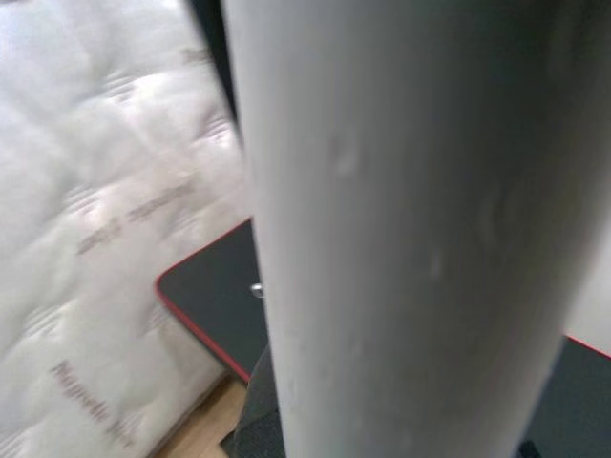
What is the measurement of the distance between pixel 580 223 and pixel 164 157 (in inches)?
26.35

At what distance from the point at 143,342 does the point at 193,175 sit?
1.025ft

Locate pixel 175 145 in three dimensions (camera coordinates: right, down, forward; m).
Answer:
(-0.235, -0.143, 0.678)

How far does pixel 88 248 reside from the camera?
599mm

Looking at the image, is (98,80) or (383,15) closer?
(383,15)

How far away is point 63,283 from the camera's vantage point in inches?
22.88

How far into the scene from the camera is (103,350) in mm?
627

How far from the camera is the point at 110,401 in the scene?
63.5 cm

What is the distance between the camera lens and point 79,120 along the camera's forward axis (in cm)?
56.0

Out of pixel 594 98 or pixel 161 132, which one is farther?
pixel 161 132

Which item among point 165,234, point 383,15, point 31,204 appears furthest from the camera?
point 165,234

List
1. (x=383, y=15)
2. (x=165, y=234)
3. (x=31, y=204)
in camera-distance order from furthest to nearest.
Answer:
(x=165, y=234), (x=31, y=204), (x=383, y=15)

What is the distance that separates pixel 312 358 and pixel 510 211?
0.039 metres

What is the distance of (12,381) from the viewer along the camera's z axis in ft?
1.812

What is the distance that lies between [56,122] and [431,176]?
62.7 centimetres

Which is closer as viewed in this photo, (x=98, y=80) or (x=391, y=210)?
(x=391, y=210)

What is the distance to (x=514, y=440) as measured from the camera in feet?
0.311

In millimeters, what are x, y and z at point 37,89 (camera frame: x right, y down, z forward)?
(-361, -183, 507)

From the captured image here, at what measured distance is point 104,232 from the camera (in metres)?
0.614

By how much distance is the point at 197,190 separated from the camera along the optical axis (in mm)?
724

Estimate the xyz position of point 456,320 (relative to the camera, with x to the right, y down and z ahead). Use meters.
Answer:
(0.024, 0.015, 0.060)

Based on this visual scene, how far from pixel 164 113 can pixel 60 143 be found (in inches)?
6.80

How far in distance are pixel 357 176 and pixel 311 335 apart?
1.13 inches
